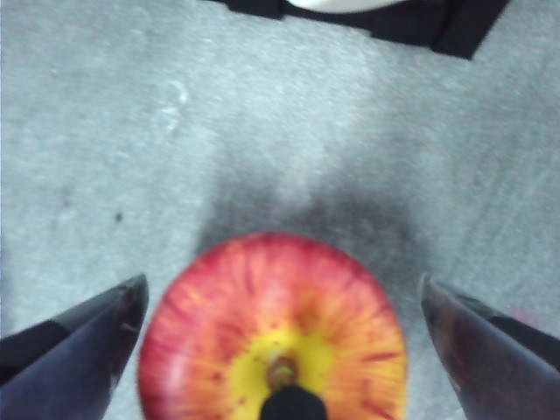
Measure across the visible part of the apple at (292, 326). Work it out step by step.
Real size ≈ 5.9 cm
Opposite edges: (150, 326), (399, 326)
Size in the image = 399 − 150 = 249 px
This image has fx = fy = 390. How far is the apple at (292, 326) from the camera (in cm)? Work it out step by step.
Distance = focal length × real size / size in the image = 390 × 5.9 / 249 = 9.2 cm
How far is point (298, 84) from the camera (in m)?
0.164
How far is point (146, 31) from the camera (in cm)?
17.4
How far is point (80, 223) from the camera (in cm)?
16.5
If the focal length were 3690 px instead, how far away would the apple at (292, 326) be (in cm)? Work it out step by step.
Distance = focal length × real size / size in the image = 3690 × 5.9 / 249 = 87.4 cm
